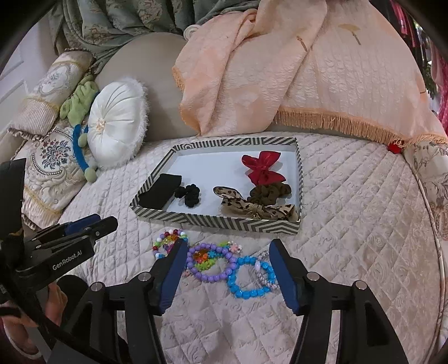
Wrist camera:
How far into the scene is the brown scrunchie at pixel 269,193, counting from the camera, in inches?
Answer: 10.6 in.
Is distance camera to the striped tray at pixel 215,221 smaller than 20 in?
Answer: Yep.
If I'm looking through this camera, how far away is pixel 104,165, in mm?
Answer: 578 mm.
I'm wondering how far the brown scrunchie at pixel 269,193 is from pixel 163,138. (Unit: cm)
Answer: 57.2 cm.
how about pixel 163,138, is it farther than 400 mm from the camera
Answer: Yep.
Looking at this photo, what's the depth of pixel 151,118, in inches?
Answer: 24.0 in.
